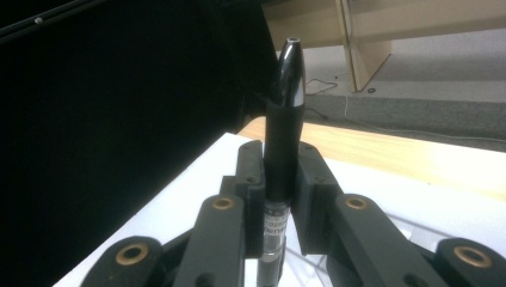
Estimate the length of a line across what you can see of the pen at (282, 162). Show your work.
Physical size ≈ 1.1 cm
Edge pixels: (264, 161), (296, 164)
Size in pixels = √((296 - 264)² + (164 - 161)²) = 32 px
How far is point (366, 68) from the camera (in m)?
1.75
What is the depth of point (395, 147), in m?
0.40
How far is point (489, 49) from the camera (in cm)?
161.2
